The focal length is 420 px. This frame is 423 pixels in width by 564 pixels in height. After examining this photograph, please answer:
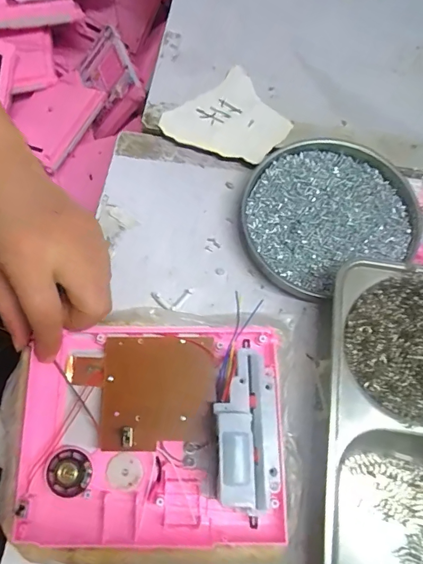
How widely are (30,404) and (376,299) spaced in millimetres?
248

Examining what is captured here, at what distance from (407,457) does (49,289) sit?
265 millimetres

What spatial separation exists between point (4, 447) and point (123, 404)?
0.082 m

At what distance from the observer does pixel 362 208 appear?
0.364 metres

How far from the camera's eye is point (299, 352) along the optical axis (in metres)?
0.322

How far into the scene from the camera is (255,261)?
1.131 ft

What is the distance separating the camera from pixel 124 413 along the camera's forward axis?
0.261 metres

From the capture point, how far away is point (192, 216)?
359 mm

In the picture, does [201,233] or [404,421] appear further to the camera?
[201,233]

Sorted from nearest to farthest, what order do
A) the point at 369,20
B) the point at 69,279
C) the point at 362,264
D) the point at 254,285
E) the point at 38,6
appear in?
the point at 69,279
the point at 362,264
the point at 254,285
the point at 369,20
the point at 38,6

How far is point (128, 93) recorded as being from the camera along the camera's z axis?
2.397ft

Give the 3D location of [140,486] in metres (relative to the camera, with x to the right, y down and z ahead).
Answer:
(-0.045, 0.130, 0.255)

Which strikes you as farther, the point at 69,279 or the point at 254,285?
the point at 254,285

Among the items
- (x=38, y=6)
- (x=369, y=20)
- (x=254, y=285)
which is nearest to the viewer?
(x=254, y=285)

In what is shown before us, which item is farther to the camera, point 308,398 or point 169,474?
point 308,398

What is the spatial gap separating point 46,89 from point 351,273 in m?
0.635

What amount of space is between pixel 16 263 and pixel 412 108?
0.368 meters

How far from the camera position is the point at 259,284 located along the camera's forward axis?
343 millimetres

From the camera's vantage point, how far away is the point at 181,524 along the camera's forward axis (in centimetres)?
24.5

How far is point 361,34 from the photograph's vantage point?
504 mm

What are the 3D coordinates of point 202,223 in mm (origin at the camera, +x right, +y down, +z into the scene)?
(-9, -48, 357)

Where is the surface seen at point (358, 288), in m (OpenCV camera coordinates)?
(0.103, 0.005, 0.307)

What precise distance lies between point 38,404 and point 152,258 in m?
0.144
